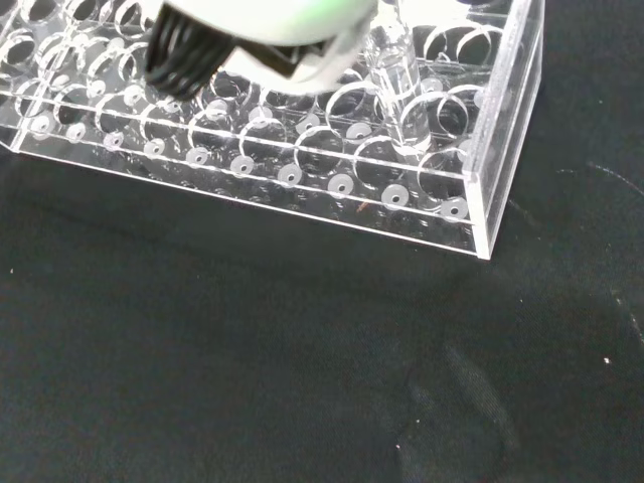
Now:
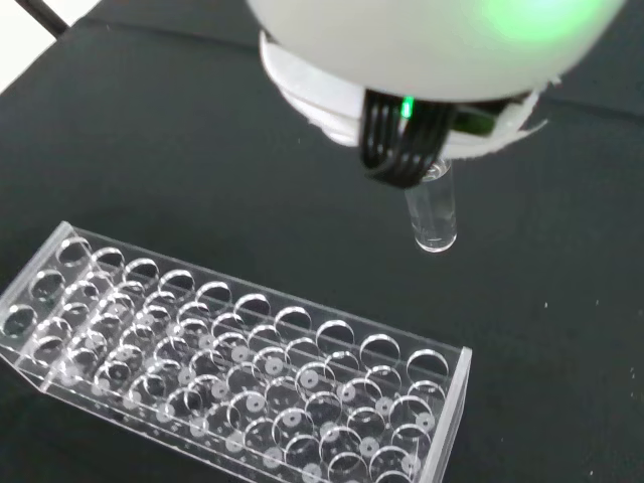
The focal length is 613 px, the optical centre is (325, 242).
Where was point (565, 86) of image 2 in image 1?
out of view
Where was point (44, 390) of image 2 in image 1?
[17, 149]
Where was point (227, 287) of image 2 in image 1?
out of view
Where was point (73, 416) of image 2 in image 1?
[56, 172]
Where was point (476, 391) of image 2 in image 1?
[559, 52]
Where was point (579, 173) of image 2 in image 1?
out of view
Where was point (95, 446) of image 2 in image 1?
[84, 200]
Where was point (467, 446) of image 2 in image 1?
[549, 122]
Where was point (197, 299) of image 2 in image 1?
out of view
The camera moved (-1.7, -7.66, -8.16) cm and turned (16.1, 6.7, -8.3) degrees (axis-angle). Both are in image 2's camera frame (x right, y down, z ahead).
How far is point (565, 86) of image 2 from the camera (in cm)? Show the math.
Match in image 1: out of view, so can't triangulate
Depth ≈ 49.5 cm
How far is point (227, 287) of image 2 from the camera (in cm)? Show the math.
Match in image 1: out of view, so can't triangulate
Depth ≈ 33.5 cm
